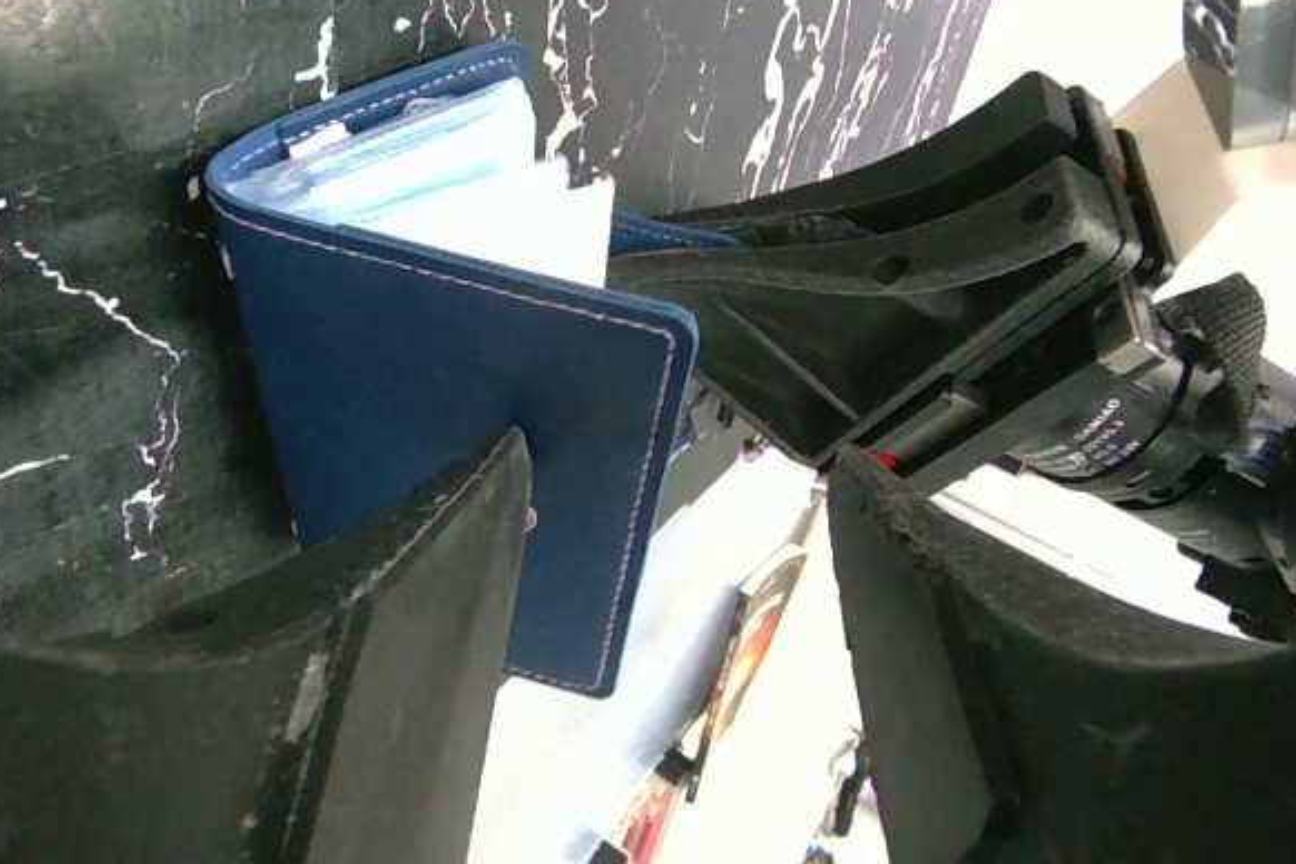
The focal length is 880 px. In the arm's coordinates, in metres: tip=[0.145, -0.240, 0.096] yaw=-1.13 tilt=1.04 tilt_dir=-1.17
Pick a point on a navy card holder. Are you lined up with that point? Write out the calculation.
Navy card holder: pixel (399, 352)
Going straight down, the gripper lands at: (324, 265)
Error right in the image ≈ -0.016 m, after correcting for the viewing angle (in raw pixels, the point is right of the landing spot)
Error up in the image ≈ 0.018 m, after correcting for the viewing angle (in raw pixels, the point is below the landing spot)
Image right, in the arm's axes = (cos(yaw), sin(yaw)) = (cos(-1.13), sin(-1.13)) = (0.427, -0.904)
Image up, in the arm's axes = (-sin(yaw), cos(yaw)) = (0.904, 0.427)
Move = error right × image right + error up × image up = -0.016 × (0.427, -0.904) + 0.018 × (0.904, 0.427) = (0.009, 0.022) m
Goal = tip + move = (0.145, -0.240) + (0.009, 0.022) = (0.154, -0.218) m
Distance to move = √(0.009² + 0.022²) = 0.024 m
Lined up (within 0.02 m)? 0.024 ≥ 0.02, so no
